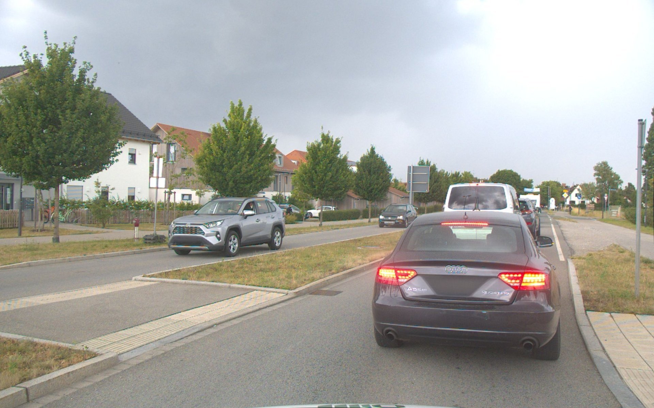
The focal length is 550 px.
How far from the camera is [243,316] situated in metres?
7.52

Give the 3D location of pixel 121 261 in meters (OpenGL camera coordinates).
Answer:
(-5.50, -1.51, -14.34)

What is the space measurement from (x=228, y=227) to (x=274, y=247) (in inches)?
113

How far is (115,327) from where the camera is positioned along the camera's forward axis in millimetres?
6575

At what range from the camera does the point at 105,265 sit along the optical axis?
13.6m

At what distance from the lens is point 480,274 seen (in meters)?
4.74

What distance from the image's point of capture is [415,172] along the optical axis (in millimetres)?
62470

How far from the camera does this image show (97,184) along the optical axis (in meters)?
39.7

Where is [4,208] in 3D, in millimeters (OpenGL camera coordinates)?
(-19694, -448, -33075)

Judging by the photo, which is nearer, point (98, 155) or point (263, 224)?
point (263, 224)

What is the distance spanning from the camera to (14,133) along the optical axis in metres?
18.1

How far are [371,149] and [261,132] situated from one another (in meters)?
24.2

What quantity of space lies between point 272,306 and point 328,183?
3213 cm

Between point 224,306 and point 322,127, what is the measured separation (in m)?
34.4

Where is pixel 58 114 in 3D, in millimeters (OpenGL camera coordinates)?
(-9138, 2765, -18376)

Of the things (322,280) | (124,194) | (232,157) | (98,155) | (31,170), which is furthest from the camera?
(124,194)

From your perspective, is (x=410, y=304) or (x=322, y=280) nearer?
(x=410, y=304)

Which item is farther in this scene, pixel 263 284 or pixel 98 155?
pixel 98 155

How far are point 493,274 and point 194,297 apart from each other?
537 cm

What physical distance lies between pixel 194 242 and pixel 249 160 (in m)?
16.5

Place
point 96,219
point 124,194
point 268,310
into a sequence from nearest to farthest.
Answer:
point 268,310 < point 96,219 < point 124,194

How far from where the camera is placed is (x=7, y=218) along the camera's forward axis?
94.7ft

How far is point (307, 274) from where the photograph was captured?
10585mm
